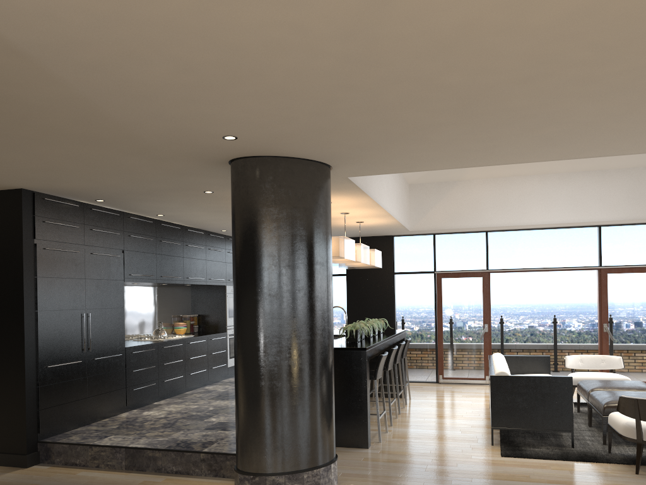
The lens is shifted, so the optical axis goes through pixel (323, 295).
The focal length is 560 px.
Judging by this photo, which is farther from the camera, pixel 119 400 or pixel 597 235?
pixel 597 235

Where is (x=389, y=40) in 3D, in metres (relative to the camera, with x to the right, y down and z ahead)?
(0.29, -1.13, 2.46)

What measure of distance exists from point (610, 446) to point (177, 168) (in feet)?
16.0

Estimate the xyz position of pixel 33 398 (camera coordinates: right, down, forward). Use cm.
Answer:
(-288, 102, 554)

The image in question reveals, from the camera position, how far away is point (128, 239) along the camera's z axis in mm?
7047

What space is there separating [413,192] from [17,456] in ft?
23.3

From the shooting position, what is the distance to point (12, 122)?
11.4 feet

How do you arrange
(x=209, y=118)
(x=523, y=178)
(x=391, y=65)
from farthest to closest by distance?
(x=523, y=178)
(x=209, y=118)
(x=391, y=65)

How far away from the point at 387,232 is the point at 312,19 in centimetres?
775

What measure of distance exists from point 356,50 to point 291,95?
63 cm

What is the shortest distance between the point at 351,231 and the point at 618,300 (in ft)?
15.1

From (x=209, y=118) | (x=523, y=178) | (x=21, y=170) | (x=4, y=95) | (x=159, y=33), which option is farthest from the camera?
(x=523, y=178)

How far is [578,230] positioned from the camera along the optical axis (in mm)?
9551

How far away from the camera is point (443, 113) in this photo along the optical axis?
11.4 feet

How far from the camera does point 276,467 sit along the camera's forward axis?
4414 millimetres

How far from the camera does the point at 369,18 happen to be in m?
2.26

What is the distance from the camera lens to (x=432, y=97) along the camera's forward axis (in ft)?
10.4

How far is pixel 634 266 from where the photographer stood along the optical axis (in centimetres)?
921

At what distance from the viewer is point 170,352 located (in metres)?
7.94

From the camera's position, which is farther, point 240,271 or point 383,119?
point 240,271

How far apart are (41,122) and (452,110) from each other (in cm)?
256

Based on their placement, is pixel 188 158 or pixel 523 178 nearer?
pixel 188 158

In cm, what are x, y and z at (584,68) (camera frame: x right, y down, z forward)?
(132, -114, 281)
